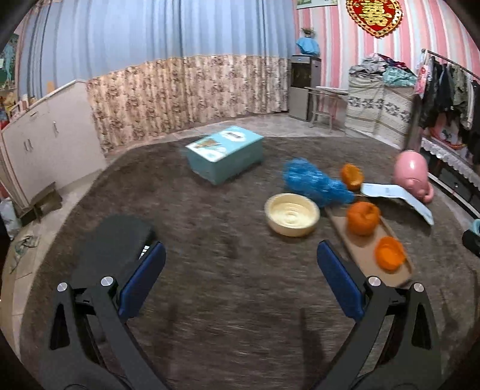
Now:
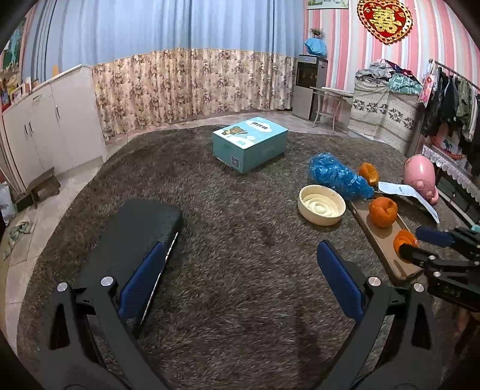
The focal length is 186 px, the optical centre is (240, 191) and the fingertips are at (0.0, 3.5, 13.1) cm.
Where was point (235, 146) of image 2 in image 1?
[204, 159]
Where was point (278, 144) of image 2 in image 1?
[253, 152]
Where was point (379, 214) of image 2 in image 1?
[357, 221]
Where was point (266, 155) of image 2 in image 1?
[241, 165]
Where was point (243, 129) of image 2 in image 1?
[216, 140]
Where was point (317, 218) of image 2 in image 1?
[284, 229]
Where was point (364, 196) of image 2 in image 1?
[342, 201]
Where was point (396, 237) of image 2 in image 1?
[378, 245]
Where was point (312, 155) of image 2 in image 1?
[291, 160]
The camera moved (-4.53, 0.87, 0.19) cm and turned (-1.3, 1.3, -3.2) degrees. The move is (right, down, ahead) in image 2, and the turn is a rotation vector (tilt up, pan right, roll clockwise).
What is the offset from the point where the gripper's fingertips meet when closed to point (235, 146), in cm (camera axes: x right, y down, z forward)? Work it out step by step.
Same point in image 1: (204, 159)
Lens distortion: small
Corrected for the turn = (204, 159) rotated by (1.3, -1.3, 3.2) degrees = (201, 152)
Disparity in x = 201 - 235 = -34 px
Pixels from centre = 201 - 240 = -39 px
Depth = (focal length * move right - pixels from centre * move ahead) / disparity = (186 * (-4.53) - (-39) * 0.19) / (-34) = (-842.58 - (-7.41)) / (-34) = -835.17 / (-34) = 24.6 cm
Right of the camera: about -0.6 cm
Down from the camera: about -6.1 cm
Offset = (right, down, depth) - fingertips = (-0.6, -6.1, 24.6) - (0.0, 3.5, 13.1) = (-0.6, -9.6, 11.5) cm
Is that point where the fingertips would close? no
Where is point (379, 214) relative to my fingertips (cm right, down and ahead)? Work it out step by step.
Same point in image 1: (357, 221)
Lens distortion: too large to triangulate
Depth by eye: about 17.6 cm
Right of the camera: about 16.8 cm
Down from the camera: about 2.8 cm
Offset = (right, down, depth) - fingertips = (16.8, 2.8, 17.6) - (0.0, 3.5, 13.1) = (16.8, -0.7, 4.5) cm
Is that point where the fingertips would close? no
